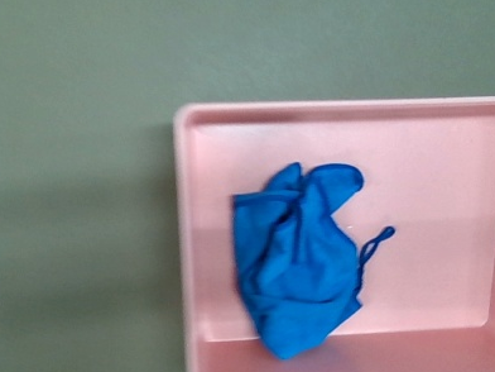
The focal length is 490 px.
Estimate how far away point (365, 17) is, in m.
0.424
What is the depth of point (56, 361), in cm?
48.6
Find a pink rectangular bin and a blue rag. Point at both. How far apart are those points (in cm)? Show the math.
Pink rectangular bin: pixel (484, 181), depth ~ 46.5 cm
Blue rag: pixel (301, 268), depth ~ 44.5 cm
Difference across the image ~ 19.7 cm
Depth difference = 46.5 - 44.5 = 2.0 cm
Total distance = sqrt(difference across the image**2 + depth difference**2) = sqrt(19.7**2 + 2.0**2) = 19.8 cm
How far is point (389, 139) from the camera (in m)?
0.451
